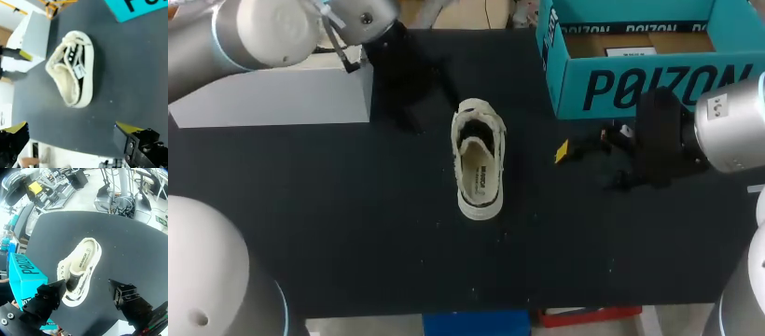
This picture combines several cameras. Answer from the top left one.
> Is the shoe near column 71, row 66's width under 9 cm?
No.
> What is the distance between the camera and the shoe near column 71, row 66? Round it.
Approximately 29 cm.
